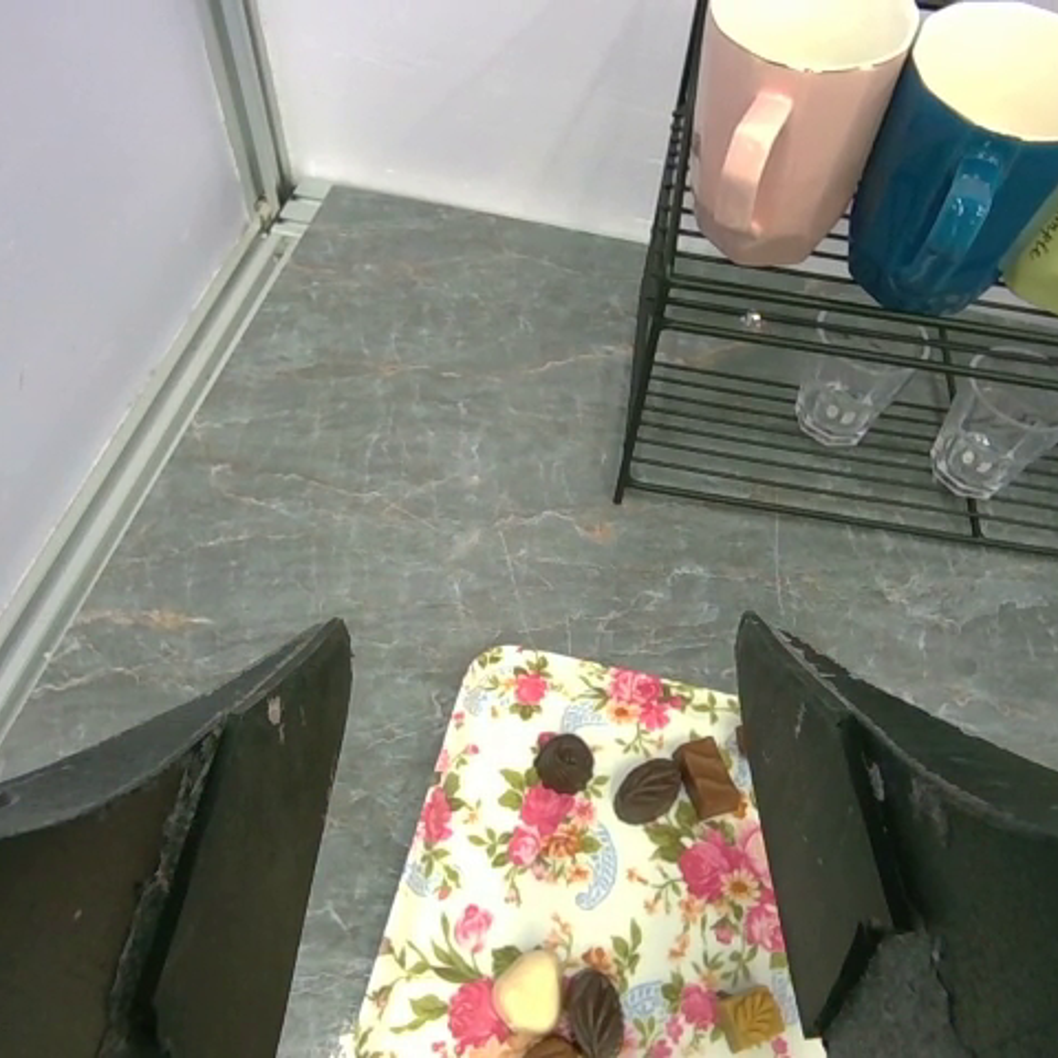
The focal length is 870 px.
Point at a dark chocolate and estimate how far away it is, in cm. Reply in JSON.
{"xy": [644, 794], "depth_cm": 40.6}
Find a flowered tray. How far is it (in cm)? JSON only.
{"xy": [519, 869], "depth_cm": 39.3}
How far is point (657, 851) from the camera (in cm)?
40.1
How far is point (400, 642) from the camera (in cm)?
45.6
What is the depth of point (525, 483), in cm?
51.8
